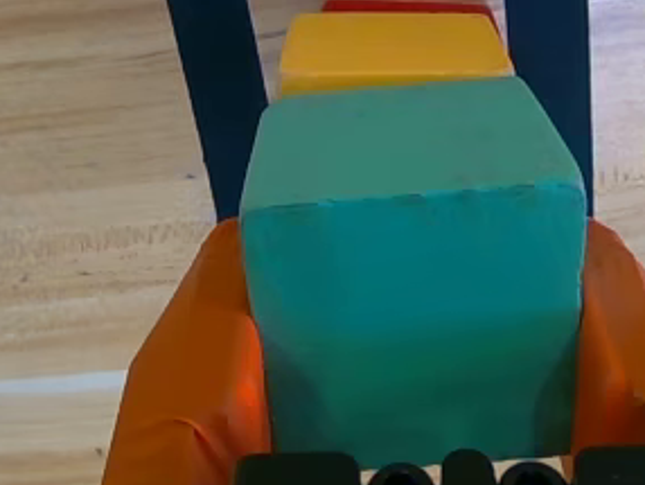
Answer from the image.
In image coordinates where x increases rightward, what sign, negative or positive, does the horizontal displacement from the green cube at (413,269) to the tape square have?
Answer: negative
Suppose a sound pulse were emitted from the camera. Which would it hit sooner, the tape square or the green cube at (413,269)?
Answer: the green cube
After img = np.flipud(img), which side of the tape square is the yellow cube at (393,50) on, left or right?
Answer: right
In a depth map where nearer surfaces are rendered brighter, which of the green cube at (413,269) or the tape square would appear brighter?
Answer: the green cube
